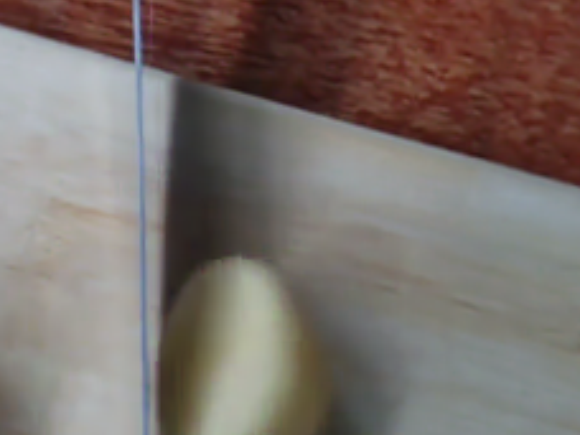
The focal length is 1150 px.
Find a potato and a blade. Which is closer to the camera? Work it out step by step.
Potato: pixel (242, 362), depth: about 24.2 cm
Blade: pixel (136, 11), depth: about 30.0 cm
Comparison: 24.2 < 30.0
Closer to the camera: potato
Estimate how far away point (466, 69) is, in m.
0.301
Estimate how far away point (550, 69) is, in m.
0.299
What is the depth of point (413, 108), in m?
0.302
